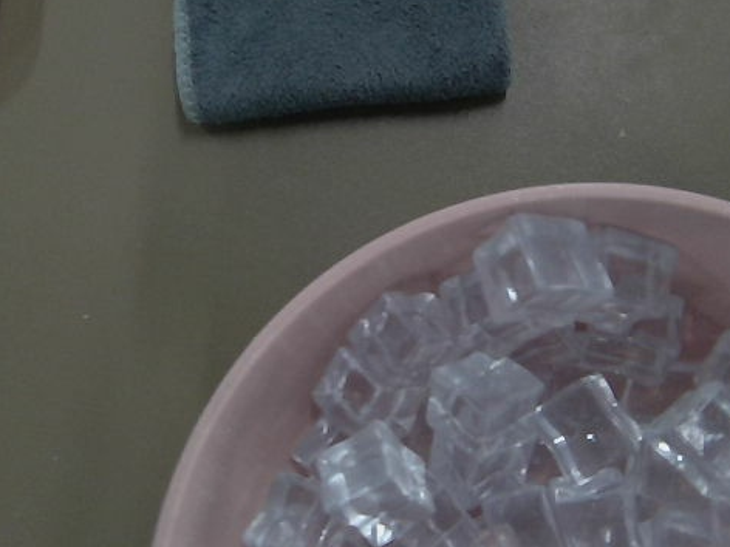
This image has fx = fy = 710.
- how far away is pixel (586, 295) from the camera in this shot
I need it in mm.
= 176
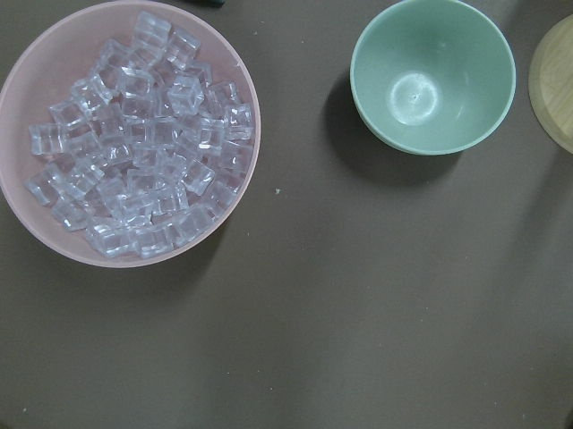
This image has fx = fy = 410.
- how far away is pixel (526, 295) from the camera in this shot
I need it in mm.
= 374
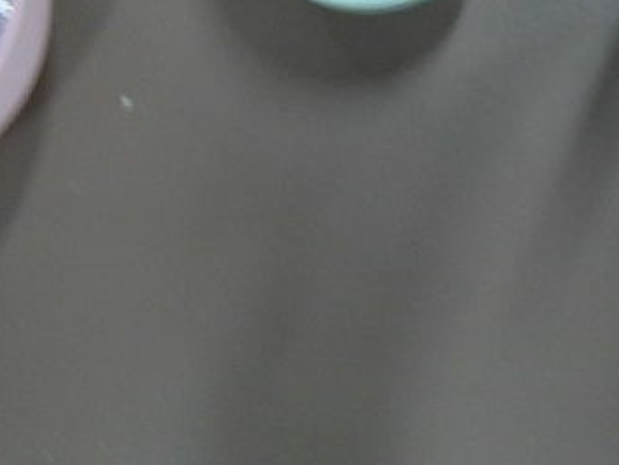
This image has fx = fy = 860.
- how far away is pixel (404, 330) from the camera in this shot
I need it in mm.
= 416
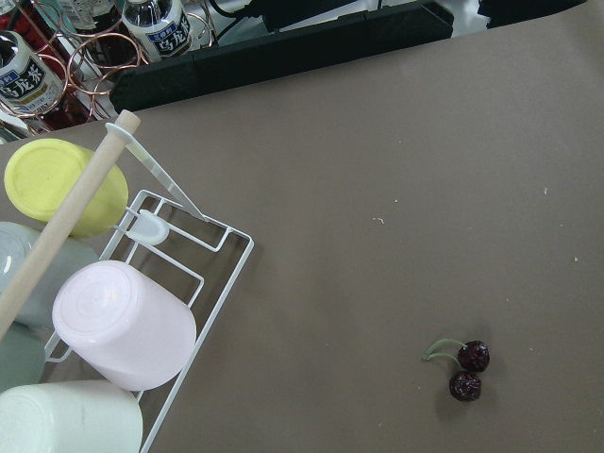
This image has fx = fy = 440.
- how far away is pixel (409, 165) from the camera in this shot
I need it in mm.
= 446
